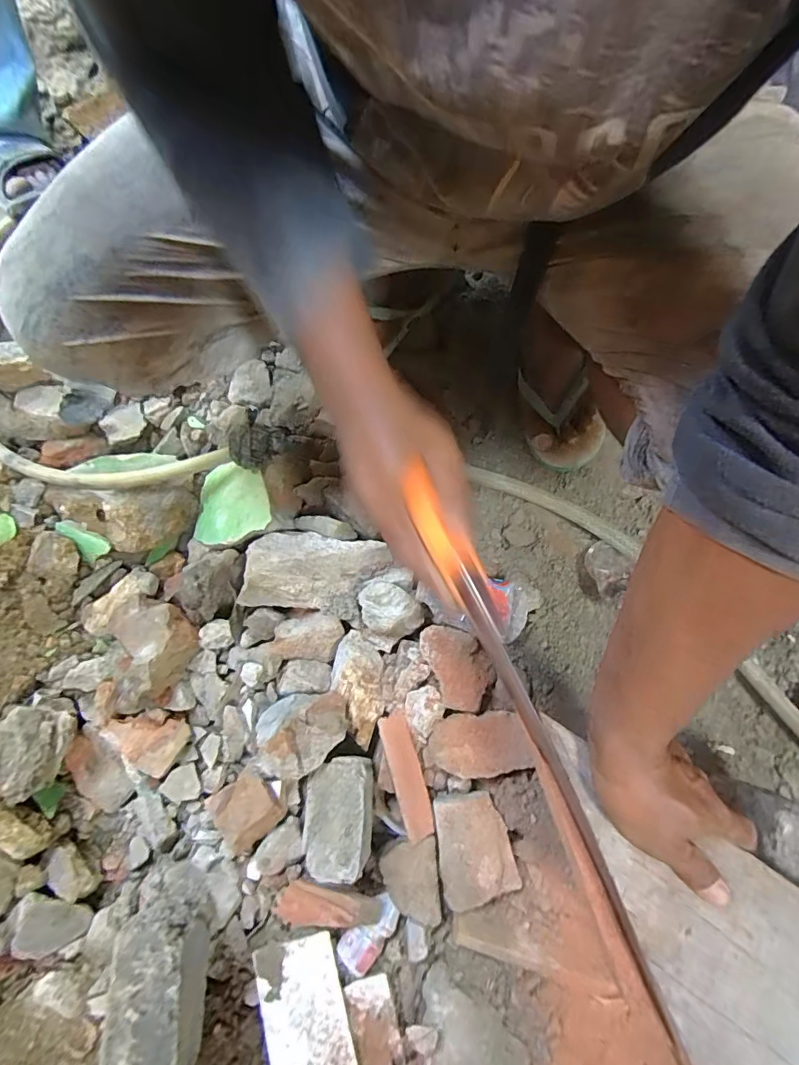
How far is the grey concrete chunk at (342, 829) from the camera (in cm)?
52.7
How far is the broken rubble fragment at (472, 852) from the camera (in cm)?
53.0
